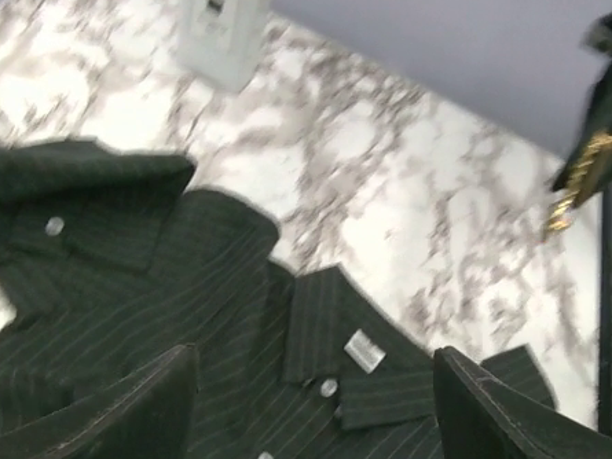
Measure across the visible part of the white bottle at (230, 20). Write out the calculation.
True size ~ 8.2 cm
Endpoints: (181, 15), (265, 24)
Size in pixels = sqrt((265 - 181)**2 + (24 - 15)**2) = 84 px
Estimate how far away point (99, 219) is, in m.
0.446
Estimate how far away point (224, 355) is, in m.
0.402
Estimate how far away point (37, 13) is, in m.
0.543
